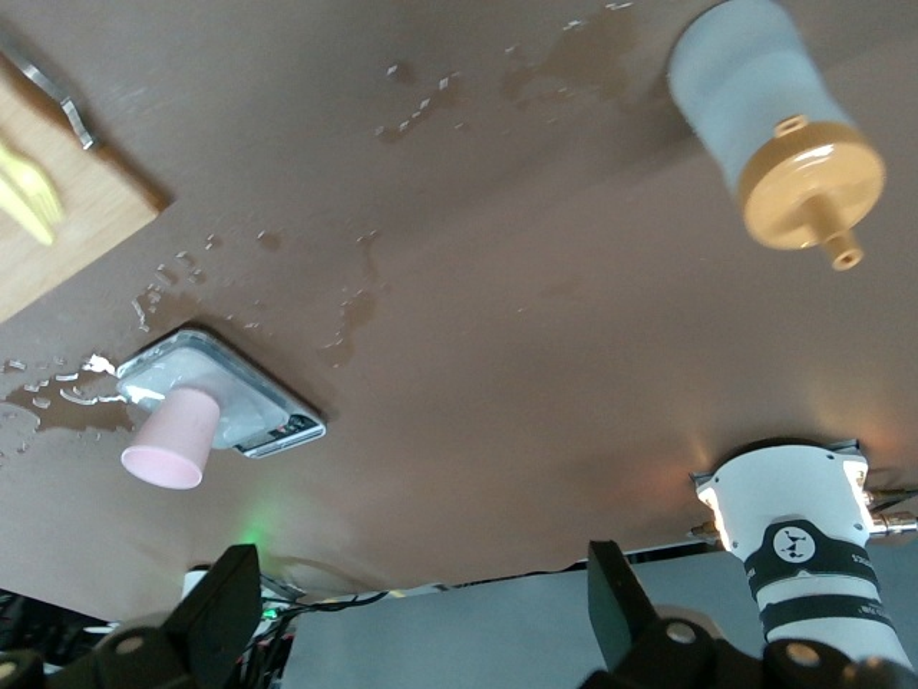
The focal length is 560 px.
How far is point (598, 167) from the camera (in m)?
0.404
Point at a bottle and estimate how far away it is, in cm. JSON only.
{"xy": [758, 102], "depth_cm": 25.9}
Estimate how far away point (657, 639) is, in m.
0.102
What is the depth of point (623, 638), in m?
0.116
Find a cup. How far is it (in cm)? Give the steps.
Pixel: (174, 439)
Edges: (155, 486), (187, 386)
Size in the image = √((187 − 155)² + (486 − 386)²) = 105 px
Real size ≈ 10.4 cm
Distance from the camera = focal length × real size ÷ size in the image = 560 × 10.4 ÷ 105 = 55.5 cm
